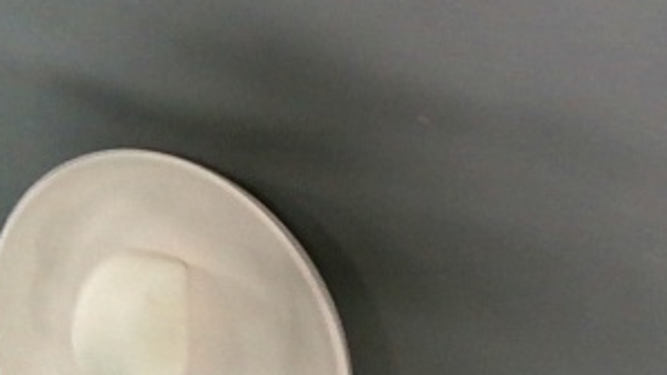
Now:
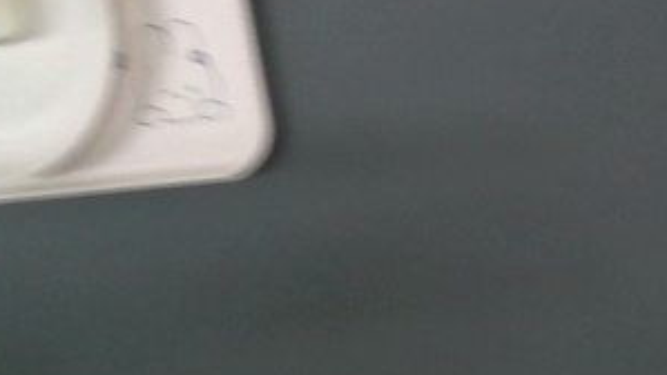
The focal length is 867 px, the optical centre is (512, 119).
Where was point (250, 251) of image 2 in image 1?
[556, 16]
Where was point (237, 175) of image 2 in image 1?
out of view
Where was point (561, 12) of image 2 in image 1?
out of view
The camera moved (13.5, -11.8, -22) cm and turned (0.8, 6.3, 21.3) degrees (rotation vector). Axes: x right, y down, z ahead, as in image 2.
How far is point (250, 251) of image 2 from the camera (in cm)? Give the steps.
Same point in image 1: (556, 16)
Lens distortion: small
With the camera's turn undone = (556, 16) rotated by (-0.8, -6.3, -21.3) degrees = (424, 36)
Shift in y = 36 − 251 = -215 px
Pixels from centre = 36 − 119 = -83 px
Depth = (focal length × move down − pixels from centre × move ahead) / shift = (867 × (-11.8) − (-83) × (-22)) / (-215) = (-10230.6 − 1826) / (-215) = -12056.6 / (-215) = 56.1 cm
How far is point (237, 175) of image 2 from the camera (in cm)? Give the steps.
Same point in image 1: out of view, so can't triangulate
Estimated depth ≈ 54.3 cm
